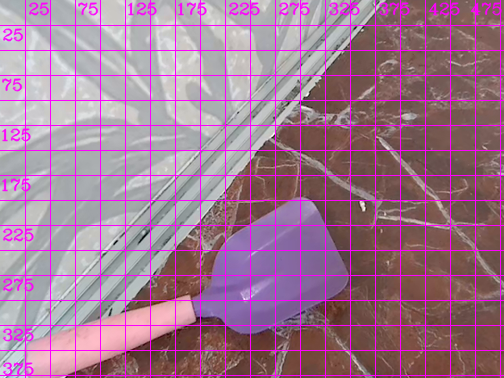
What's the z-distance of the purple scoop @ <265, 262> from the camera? about 11.9 inches
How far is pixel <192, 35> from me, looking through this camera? about 15.2 inches
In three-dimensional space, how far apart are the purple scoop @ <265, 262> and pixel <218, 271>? about 1.4 inches
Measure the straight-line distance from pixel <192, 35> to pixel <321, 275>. about 8.7 inches
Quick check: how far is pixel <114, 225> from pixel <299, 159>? about 6.8 inches
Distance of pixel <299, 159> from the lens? about 14.5 inches
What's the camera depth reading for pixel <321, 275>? about 11.3 inches
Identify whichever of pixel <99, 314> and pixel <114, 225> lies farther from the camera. pixel <114, 225>
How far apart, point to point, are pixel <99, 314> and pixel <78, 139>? about 4.8 inches
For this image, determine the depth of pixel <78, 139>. about 13.6 inches
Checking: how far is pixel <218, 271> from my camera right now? about 12.4 inches
